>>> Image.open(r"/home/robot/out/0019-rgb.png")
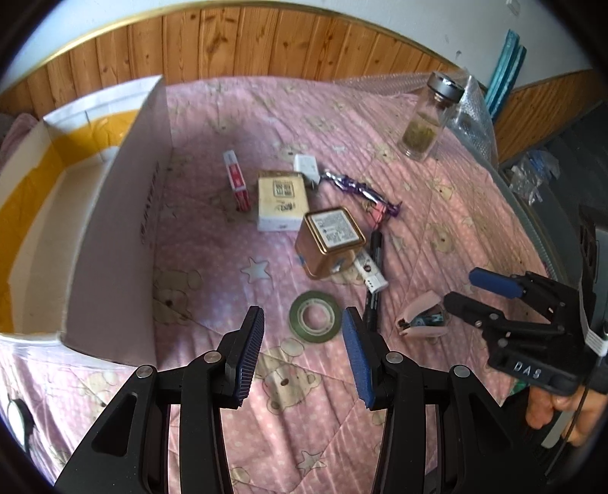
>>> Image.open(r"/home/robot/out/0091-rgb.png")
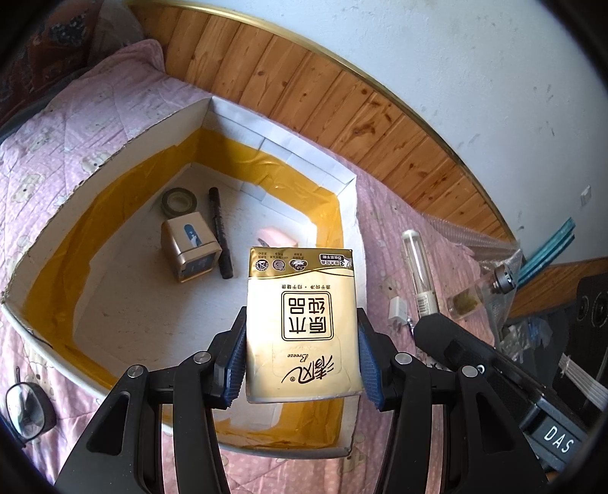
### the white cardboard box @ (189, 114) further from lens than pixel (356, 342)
yes

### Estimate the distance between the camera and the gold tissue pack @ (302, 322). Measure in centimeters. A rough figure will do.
10

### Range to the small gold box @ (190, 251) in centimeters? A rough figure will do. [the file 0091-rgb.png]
20

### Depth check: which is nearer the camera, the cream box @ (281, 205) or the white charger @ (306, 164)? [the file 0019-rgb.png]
cream box

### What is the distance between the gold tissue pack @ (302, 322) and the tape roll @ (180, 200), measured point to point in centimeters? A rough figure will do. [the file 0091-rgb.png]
25

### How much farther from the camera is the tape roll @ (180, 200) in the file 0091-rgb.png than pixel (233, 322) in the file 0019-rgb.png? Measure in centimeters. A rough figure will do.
8

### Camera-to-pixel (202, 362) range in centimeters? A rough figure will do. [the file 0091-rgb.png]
7

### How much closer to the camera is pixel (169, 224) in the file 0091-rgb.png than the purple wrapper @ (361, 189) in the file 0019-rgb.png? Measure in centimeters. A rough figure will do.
8

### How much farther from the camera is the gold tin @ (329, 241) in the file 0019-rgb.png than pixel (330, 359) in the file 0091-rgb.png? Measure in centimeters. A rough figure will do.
10

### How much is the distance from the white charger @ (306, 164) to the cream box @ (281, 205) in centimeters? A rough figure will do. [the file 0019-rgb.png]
9

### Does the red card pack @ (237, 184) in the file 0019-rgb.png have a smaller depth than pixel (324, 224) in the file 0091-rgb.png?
yes

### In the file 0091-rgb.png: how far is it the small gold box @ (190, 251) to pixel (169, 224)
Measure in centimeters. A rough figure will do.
4

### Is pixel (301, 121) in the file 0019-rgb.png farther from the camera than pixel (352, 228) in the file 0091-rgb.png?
yes

